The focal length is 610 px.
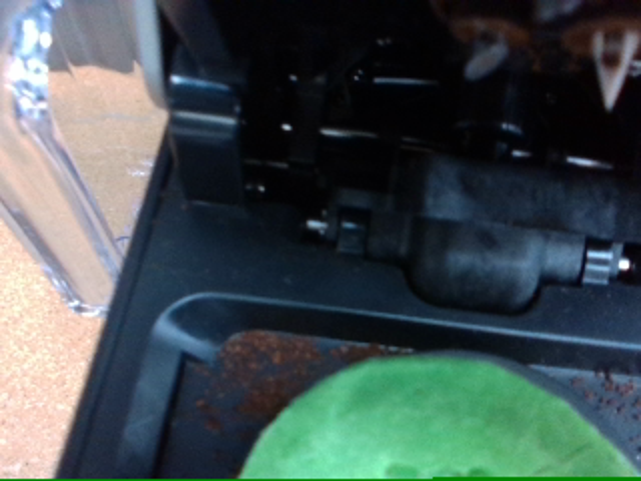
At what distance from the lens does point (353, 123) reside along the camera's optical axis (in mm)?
121

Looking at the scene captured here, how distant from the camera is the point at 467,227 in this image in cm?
9.9

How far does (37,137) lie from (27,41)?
0.068 ft

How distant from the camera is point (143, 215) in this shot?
10.5cm

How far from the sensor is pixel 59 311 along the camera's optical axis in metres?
0.38

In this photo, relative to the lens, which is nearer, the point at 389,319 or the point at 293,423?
the point at 293,423

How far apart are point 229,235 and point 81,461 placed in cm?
4.1

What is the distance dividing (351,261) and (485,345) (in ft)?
0.09

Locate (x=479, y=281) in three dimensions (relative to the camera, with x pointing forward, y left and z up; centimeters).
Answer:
(10.0, -2.4, -0.7)

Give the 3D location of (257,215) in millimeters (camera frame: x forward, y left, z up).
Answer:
(108, 13, 4)

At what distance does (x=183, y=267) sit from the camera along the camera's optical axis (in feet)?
0.33

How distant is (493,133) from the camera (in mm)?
106

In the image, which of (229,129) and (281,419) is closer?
(281,419)

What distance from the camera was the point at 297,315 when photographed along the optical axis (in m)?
0.10

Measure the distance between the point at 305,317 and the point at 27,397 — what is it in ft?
1.04

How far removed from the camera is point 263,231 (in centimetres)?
10.6

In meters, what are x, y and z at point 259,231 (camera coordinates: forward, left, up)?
(0.106, 0.012, 0.001)

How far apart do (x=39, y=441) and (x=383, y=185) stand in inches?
12.67

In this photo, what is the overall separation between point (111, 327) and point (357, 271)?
0.04 metres

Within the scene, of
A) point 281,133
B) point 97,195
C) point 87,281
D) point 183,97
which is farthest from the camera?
point 87,281

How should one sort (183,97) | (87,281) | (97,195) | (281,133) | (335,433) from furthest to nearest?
(87,281) > (97,195) > (281,133) > (183,97) > (335,433)

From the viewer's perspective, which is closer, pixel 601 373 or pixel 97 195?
pixel 601 373

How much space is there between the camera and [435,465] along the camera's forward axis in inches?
2.49
